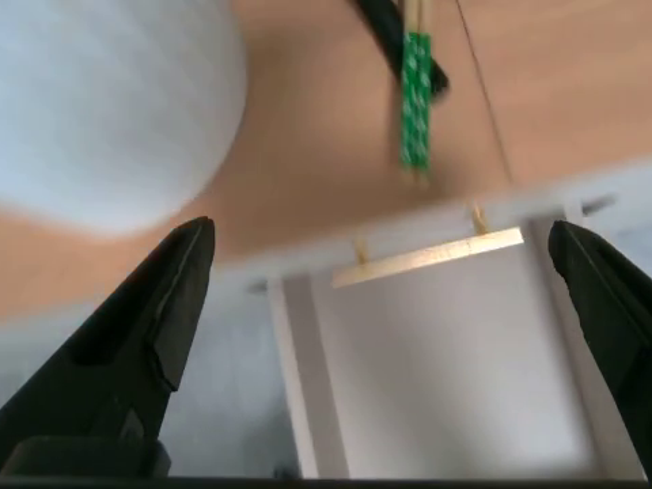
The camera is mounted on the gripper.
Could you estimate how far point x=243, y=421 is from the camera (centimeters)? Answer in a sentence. In camera coordinates, point x=243, y=421 has a depth of 103.3 cm.
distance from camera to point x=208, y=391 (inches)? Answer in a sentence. In this image, the depth of point x=208, y=391 is roughly 41.8 in.
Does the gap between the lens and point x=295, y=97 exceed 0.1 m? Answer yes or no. yes
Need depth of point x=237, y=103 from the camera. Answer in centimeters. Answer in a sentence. Point x=237, y=103 sits 23.4 cm from the camera.
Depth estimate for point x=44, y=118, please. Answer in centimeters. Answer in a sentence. The camera is separated from point x=44, y=118 by 14.9 cm.
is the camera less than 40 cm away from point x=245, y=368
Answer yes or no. no
